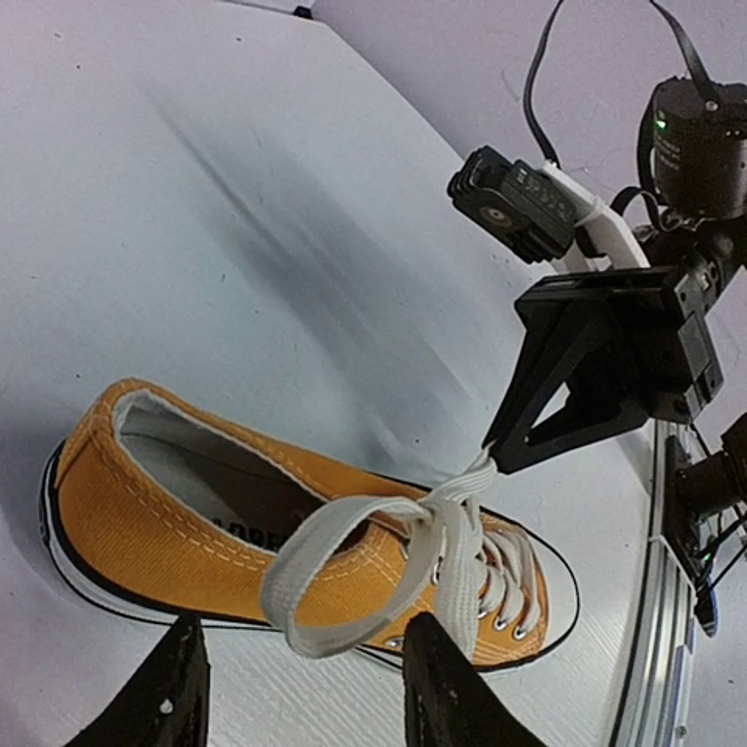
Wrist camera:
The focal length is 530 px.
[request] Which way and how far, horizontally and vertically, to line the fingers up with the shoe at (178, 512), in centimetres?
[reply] left by 3.0 cm / up by 0.8 cm
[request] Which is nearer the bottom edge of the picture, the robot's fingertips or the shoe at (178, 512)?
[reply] the robot's fingertips
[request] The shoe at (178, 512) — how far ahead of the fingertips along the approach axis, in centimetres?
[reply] 2.5 cm
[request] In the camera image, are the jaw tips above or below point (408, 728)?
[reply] above
